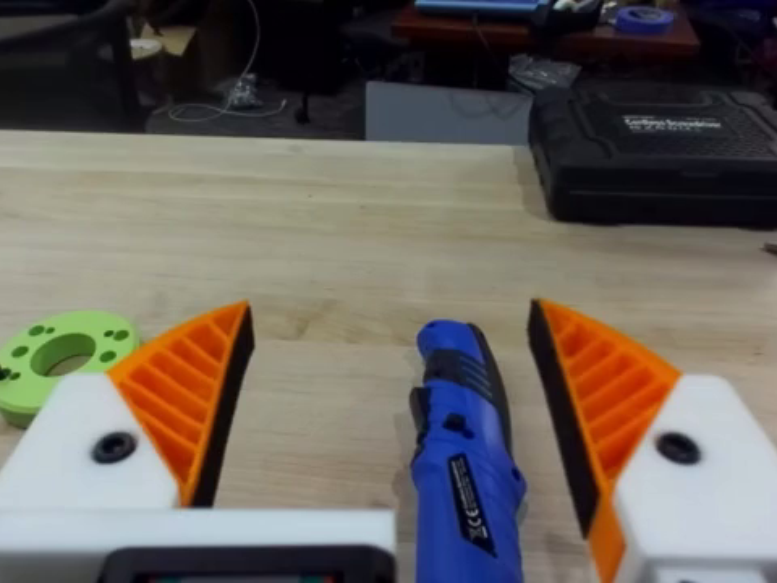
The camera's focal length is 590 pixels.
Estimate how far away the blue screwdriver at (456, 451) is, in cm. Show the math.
True span ≈ 4.9 cm
Edge pixels: (414, 452), (511, 450)
Span in the image = √((511 − 414)² + (452 − 450)²) = 97 px
Depth = focal length × true span ÷ span in the image = 590 × 4.9 ÷ 97 = 29.8 cm
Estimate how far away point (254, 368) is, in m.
0.39
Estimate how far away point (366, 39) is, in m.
2.52
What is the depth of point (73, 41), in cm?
107.7
